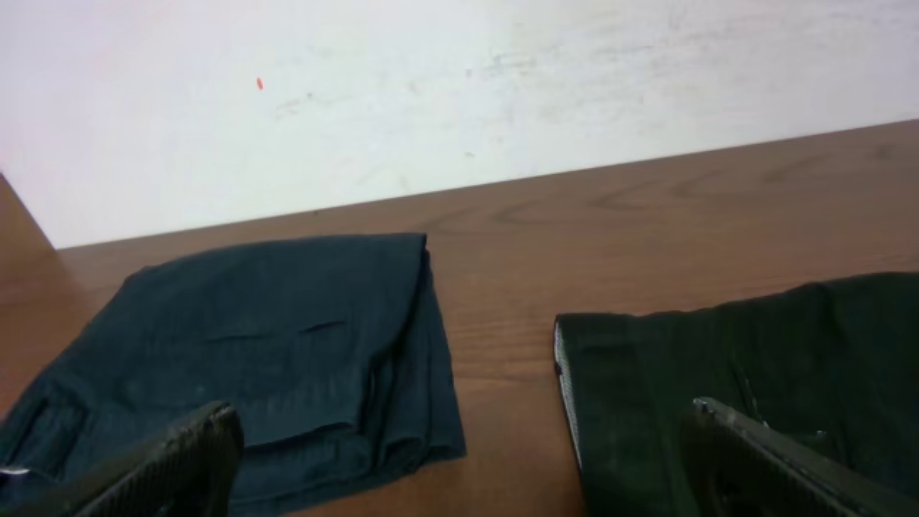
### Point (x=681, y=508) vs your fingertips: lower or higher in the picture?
Lower

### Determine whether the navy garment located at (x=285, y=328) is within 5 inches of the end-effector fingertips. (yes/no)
No

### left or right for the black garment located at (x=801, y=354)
Right

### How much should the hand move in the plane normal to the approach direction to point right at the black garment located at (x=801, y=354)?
8.3 inches right and 4.2 inches down

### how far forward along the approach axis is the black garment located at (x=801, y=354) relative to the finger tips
6.3 inches

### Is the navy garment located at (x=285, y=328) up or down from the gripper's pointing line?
Down

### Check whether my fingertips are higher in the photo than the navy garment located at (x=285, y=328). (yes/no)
No

